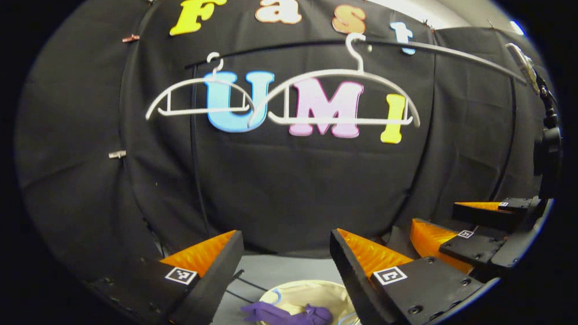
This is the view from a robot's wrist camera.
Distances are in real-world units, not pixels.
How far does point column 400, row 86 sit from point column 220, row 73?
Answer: 942 millimeters.
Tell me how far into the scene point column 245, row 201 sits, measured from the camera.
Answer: 908 millimeters.
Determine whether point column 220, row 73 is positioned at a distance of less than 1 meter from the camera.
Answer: Yes.
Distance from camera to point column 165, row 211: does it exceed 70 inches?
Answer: No.
